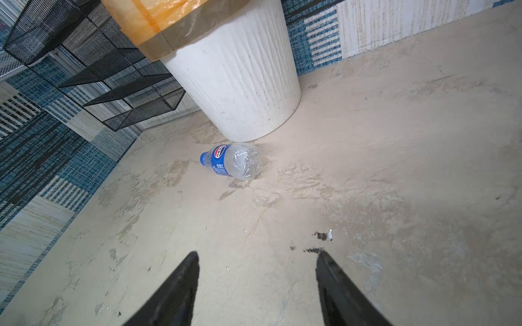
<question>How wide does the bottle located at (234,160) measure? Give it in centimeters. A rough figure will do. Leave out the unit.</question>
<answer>5</answer>
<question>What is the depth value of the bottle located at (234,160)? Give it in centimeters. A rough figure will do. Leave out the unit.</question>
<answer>30</answer>
